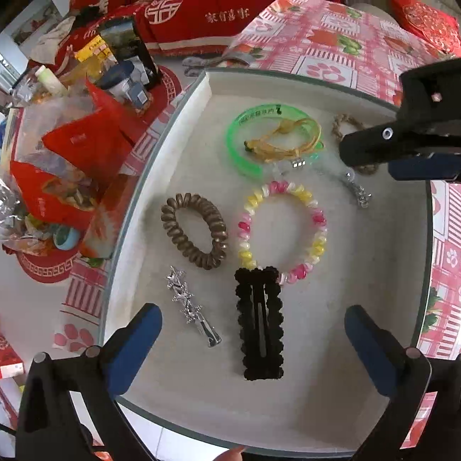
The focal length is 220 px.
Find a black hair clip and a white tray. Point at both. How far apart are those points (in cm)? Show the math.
Black hair clip: at (258, 290), depth ~ 13.5 cm
White tray: at (323, 407), depth ~ 12.7 cm
Offset in the image plane ~ 10.9 cm
Depth offset = 13.5 - 12.7 = 0.8 cm
Total distance = sqrt(offset in the image plane**2 + depth offset**2) = sqrt(10.9**2 + 0.8**2) = 10.9 cm
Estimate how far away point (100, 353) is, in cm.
6.3
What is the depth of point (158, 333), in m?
0.100
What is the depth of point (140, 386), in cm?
13.6
